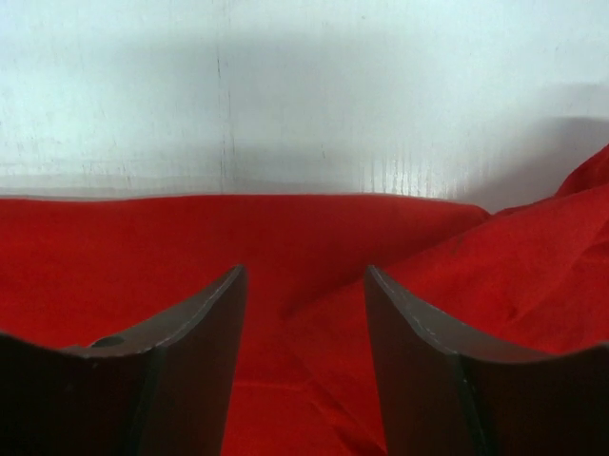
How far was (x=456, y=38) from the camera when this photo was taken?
0.571 feet

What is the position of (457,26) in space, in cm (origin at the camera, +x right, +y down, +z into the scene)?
(7.1, -9.8, 17.3)

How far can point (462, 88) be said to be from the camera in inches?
7.02

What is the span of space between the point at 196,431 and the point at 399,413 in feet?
0.165

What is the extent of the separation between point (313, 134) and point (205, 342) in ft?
0.407

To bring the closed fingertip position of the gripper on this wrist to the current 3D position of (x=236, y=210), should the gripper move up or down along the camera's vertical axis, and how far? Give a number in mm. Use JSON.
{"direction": "up", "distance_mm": 29}

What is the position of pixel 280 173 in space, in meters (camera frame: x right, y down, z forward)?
(-0.013, -0.030, 0.188)

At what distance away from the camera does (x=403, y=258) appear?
0.618ft

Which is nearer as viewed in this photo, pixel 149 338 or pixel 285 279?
pixel 149 338

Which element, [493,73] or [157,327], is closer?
[157,327]

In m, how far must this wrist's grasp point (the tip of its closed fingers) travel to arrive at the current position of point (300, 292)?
0.045

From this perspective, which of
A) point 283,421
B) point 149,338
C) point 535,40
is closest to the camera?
point 149,338

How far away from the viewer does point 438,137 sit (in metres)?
0.183

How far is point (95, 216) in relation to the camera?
187mm

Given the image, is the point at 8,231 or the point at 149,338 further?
the point at 8,231

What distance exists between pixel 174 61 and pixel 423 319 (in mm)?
166

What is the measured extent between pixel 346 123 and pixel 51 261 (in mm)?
168

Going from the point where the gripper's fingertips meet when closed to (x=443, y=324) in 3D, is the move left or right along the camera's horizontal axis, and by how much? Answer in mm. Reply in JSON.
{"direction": "right", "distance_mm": 34}

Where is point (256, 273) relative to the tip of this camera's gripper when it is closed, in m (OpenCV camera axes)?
(-0.024, 0.003, 0.043)

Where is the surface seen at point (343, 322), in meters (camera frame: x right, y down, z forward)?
(0.019, 0.046, 0.192)

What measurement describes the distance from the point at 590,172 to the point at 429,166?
2.96 inches

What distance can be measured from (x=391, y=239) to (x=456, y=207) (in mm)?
36

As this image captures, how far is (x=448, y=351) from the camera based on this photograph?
0.067m

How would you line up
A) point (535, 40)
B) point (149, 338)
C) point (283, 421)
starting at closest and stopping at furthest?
point (149, 338), point (535, 40), point (283, 421)

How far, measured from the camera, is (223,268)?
0.630ft

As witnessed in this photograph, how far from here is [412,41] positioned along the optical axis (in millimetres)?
175

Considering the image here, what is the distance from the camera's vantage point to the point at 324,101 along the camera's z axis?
0.181 m
